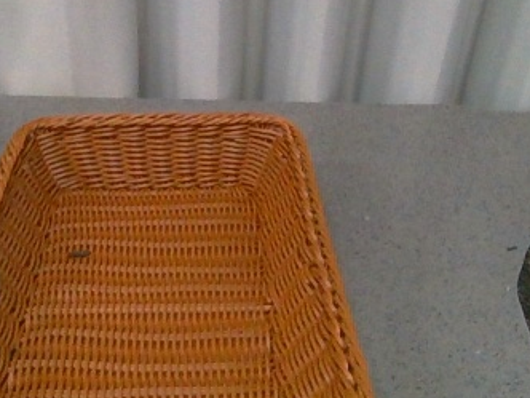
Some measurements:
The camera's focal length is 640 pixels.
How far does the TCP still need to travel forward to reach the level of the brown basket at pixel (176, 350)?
Approx. 20.3 centimetres
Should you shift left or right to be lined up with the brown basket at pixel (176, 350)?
Left
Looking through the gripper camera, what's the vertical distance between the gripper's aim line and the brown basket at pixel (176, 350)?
Down: 26.5 centimetres
